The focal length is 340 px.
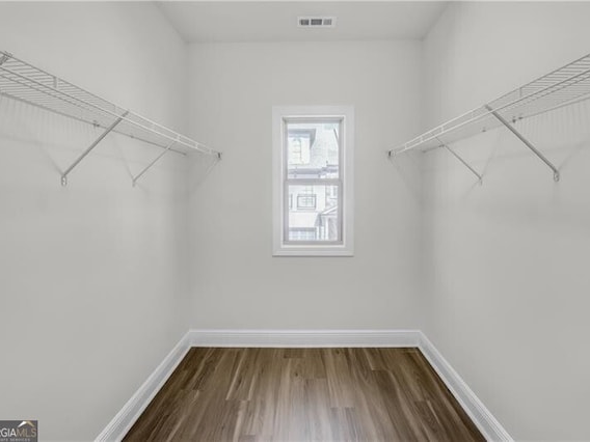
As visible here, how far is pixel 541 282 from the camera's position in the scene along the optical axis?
4.55 feet

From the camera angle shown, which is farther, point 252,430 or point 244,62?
point 244,62

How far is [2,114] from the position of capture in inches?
46.1

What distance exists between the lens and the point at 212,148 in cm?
293

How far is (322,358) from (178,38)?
2832 mm

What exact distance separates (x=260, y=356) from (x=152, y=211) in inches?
57.3

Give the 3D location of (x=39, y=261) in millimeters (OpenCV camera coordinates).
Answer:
(-983, 158, 1326)

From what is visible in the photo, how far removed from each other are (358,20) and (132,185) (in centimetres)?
201

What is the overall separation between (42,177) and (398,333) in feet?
8.92

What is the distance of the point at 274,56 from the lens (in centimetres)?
287

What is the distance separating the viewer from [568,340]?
125cm

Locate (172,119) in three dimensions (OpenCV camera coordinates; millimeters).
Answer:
(-938, -780, 2615)

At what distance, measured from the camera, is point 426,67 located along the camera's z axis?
8.98 feet

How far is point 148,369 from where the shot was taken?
2201mm

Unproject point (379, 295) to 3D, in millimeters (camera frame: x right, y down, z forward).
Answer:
(746, 653, 2923)

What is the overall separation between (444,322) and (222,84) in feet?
8.57

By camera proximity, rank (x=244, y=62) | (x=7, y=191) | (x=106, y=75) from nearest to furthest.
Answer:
(x=7, y=191) → (x=106, y=75) → (x=244, y=62)

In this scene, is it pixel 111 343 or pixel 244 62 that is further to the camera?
pixel 244 62

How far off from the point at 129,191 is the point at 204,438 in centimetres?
143

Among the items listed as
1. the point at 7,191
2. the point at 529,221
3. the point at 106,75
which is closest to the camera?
the point at 7,191

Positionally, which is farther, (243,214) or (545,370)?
(243,214)

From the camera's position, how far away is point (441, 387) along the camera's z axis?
2.27 m

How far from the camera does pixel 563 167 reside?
126 centimetres
